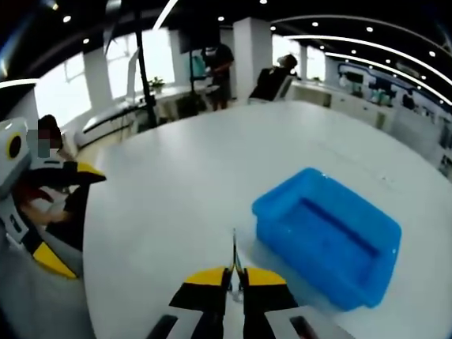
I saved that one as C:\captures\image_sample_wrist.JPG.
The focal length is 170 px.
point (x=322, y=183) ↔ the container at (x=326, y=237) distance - 7.5 centimeters
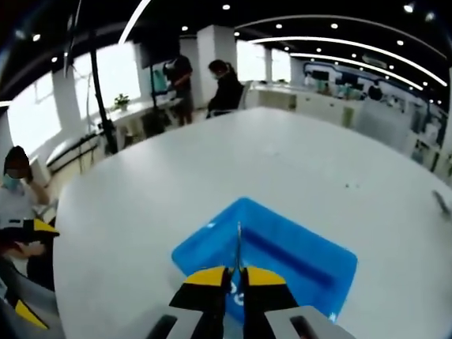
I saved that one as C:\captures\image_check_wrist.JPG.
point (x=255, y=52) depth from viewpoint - 411.1 centimeters
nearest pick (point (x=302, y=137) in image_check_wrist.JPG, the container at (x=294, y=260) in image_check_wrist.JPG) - The container at (x=294, y=260) in image_check_wrist.JPG
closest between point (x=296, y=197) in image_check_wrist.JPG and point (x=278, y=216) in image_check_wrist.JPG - Point (x=278, y=216) in image_check_wrist.JPG
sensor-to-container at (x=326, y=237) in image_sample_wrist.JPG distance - 17.9 centimeters
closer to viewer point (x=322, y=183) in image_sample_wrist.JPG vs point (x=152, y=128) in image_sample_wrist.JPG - Point (x=322, y=183) in image_sample_wrist.JPG
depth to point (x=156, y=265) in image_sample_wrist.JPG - 16.6 centimeters
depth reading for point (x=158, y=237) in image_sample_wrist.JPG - 20.2 centimeters
